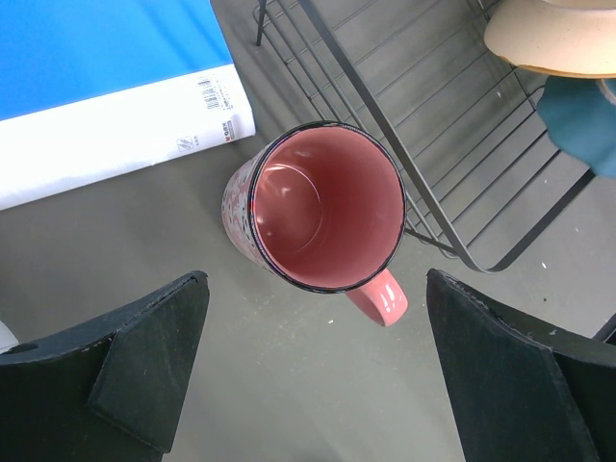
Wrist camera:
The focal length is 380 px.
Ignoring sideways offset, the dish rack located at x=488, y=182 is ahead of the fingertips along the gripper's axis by 19.7 cm.
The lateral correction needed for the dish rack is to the right.
